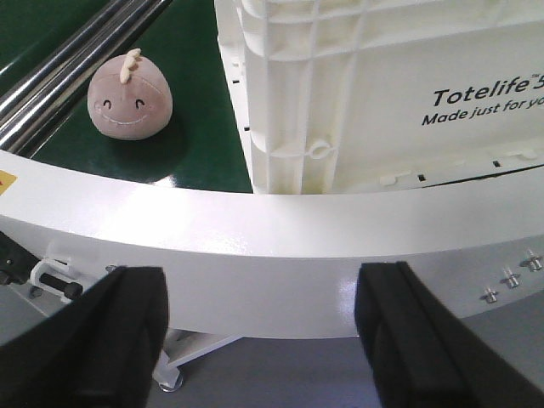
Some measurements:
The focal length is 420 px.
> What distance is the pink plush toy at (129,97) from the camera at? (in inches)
Looks like 15.8 in.
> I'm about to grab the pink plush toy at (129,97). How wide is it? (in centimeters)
It's about 8.1 cm across.
